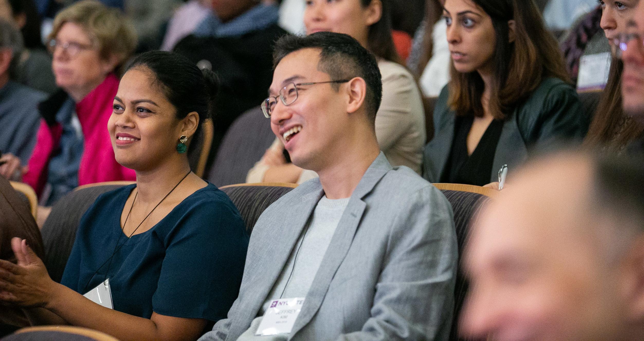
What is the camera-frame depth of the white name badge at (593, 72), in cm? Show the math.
Edges: (593, 54), (593, 90)
Real span across the line of sight ≈ 15.9 cm
Apparent span = 90 − 54 = 36 px
Focal length ≈ 1290 px
Distance = focal length × real span / apparent span = 1290 × 15.9 / 36 = 569.8 cm
